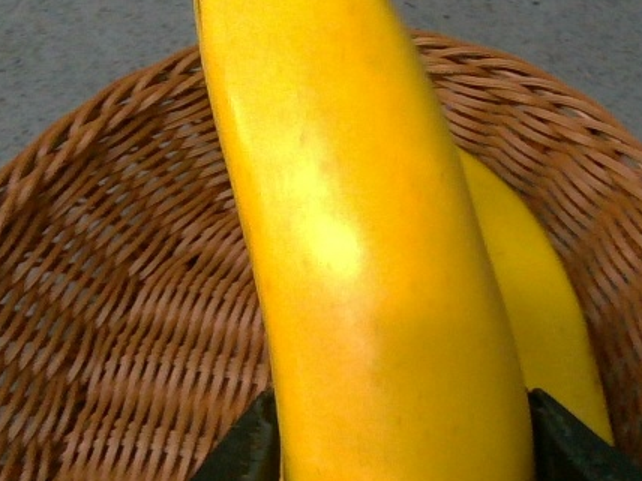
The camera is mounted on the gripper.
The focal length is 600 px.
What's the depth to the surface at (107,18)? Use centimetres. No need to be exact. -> 34 centimetres
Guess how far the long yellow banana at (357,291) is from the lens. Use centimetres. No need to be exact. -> 8 centimetres
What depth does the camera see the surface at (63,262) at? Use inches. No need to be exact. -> 8 inches
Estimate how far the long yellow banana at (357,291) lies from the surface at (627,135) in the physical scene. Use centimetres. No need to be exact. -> 17 centimetres
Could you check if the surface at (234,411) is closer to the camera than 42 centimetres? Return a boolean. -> true
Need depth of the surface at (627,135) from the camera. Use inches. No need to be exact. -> 8 inches
